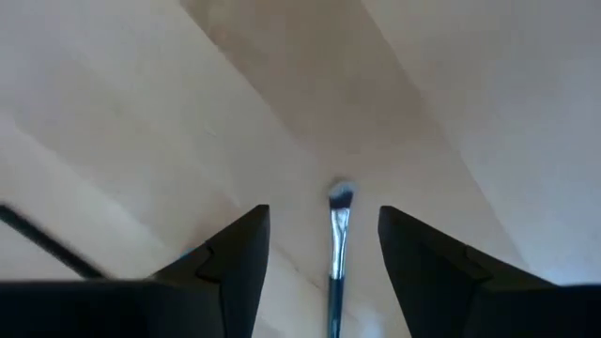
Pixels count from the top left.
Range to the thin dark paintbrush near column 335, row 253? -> 5.9in.
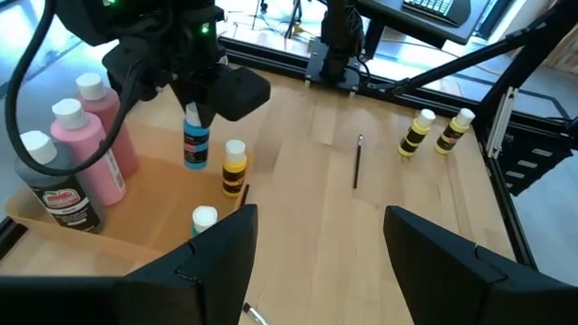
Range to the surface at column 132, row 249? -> 13.9in.
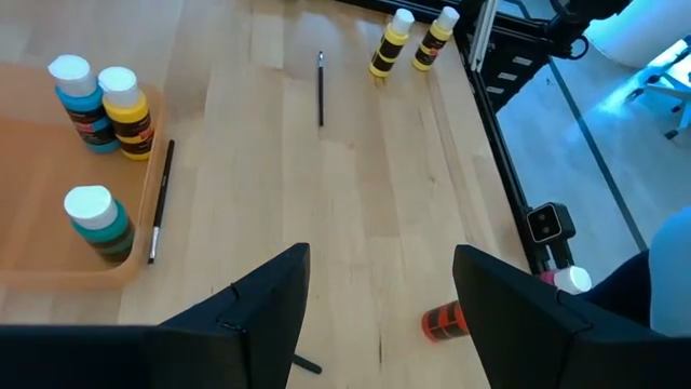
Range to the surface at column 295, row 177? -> 16.3in.
